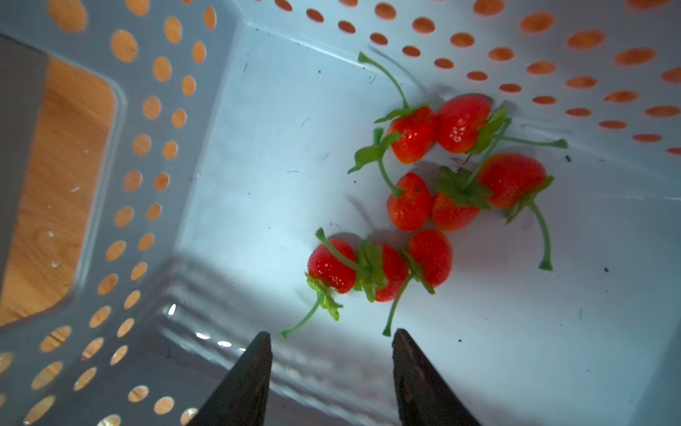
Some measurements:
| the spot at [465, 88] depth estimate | 11.4 cm |
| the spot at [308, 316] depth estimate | 13.9 cm |
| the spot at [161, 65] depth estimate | 9.6 cm |
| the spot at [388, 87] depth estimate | 12.5 cm |
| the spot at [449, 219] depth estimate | 11.5 cm |
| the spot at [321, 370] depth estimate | 14.1 cm |
